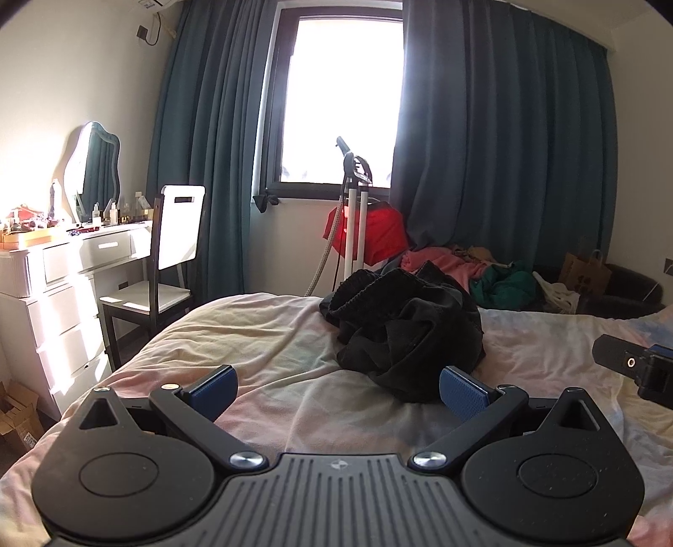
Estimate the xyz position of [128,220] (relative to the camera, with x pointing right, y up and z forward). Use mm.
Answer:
(-1136, 399, 1390)

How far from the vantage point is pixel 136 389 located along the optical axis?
0.367 m

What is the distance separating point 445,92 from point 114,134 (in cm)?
191.5

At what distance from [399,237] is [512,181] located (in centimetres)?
85.4

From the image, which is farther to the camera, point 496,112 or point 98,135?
point 496,112

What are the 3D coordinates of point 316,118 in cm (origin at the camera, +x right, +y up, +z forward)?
(-14.2, 108.5, 172.9)

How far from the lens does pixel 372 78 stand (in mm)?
1589

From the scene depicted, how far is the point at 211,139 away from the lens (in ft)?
5.376

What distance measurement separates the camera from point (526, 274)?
1.268m

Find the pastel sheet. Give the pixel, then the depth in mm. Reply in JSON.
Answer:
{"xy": [261, 336], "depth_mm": 551}

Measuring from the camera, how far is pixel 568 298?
4.214 ft

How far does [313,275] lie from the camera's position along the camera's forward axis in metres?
1.881

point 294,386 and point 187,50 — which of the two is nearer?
point 294,386

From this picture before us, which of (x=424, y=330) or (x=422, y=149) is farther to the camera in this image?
(x=422, y=149)

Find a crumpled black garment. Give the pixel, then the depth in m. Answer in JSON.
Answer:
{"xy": [404, 333], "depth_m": 0.436}

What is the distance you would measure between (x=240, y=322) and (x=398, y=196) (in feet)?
4.249

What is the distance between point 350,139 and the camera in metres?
1.730

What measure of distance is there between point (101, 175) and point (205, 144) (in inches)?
26.60

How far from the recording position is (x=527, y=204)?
5.197 feet
